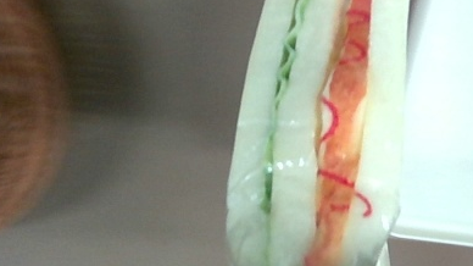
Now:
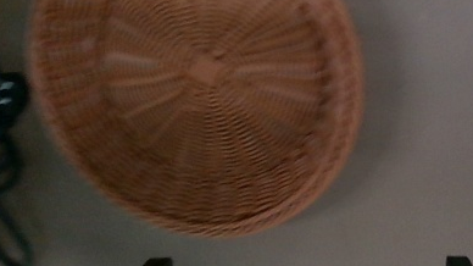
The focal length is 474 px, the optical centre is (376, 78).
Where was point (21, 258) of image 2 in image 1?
out of view
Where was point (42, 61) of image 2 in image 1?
out of view
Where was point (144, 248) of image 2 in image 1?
out of view
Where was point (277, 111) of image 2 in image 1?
out of view
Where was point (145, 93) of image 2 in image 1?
out of view
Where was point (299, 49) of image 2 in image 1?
out of view
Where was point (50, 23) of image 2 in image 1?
out of view
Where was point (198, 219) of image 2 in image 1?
out of view
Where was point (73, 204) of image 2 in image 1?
out of view
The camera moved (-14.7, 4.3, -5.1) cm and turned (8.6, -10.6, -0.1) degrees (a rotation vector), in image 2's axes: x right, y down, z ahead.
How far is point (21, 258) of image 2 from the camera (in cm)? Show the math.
Same point in image 1: out of view, so can't triangulate
Estimated depth ≈ 50.2 cm
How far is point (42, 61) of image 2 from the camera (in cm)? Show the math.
Same point in image 1: out of view, so can't triangulate
Estimated depth ≈ 40.3 cm
